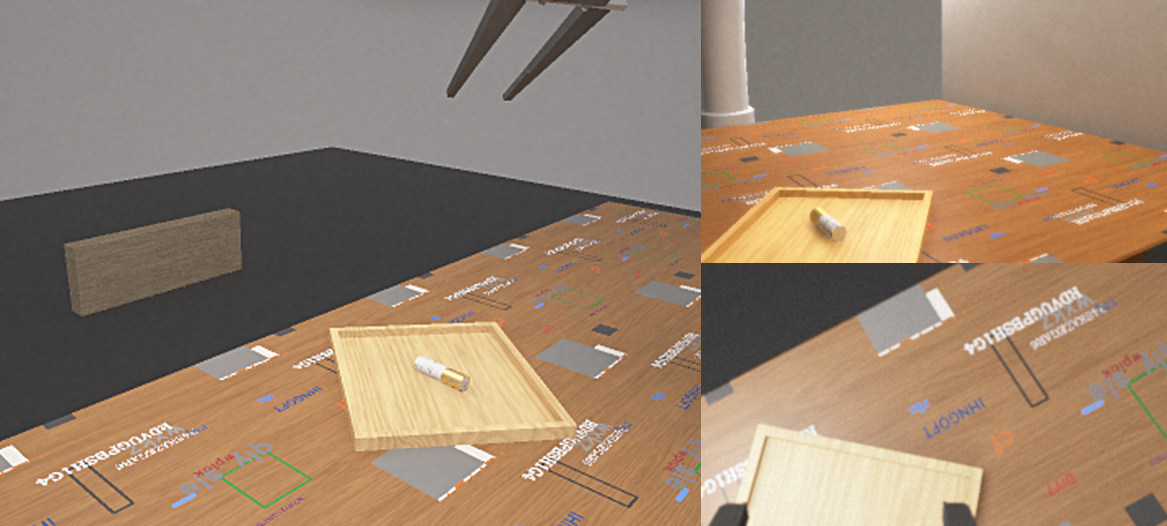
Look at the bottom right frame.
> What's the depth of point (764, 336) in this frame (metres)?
Approximately 1.327m.
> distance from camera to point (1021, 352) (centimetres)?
It's roughly 38.3cm from the lens.
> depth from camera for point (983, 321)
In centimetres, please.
39.0cm.
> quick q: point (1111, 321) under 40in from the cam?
yes
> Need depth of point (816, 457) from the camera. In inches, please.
It's roughly 13.8in from the lens.
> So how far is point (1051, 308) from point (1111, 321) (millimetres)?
Roughly 45mm.
